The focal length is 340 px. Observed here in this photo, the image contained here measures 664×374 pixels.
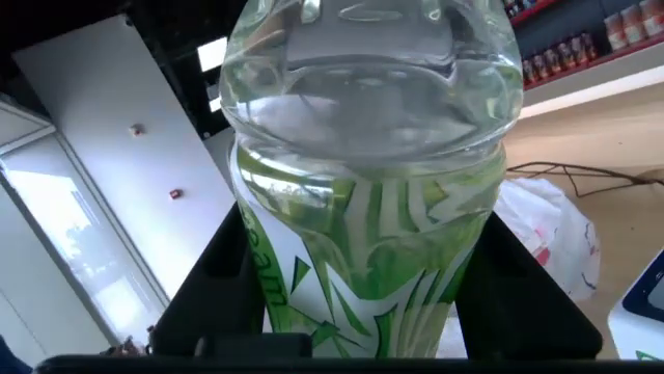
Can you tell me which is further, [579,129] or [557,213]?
[579,129]

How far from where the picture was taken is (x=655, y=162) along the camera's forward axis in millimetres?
550

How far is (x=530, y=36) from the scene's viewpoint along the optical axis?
227.0 cm

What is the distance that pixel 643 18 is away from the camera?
160.2 cm

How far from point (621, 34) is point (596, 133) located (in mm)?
1620

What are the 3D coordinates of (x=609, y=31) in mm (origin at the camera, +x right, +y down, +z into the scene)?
(1461, -814, 1737)

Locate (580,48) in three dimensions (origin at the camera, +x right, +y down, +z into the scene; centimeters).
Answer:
(139.5, -77.4, 185.0)

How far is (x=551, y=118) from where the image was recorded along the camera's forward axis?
2.229 feet

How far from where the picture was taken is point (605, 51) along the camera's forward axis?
191.1cm

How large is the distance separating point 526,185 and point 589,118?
30.6 cm

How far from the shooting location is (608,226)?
0.477 m

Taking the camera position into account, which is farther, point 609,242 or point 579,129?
point 579,129

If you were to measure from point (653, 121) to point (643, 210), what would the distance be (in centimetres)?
16.8

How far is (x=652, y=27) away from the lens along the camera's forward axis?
5.213 feet

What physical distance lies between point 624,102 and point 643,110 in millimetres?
30

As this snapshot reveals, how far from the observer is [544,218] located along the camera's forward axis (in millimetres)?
410

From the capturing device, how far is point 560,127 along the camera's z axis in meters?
0.672

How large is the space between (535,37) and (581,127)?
2053 millimetres

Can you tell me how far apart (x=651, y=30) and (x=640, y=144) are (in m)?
1.599

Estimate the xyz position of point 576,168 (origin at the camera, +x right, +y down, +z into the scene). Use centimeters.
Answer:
(50.0, -3.8, 67.6)
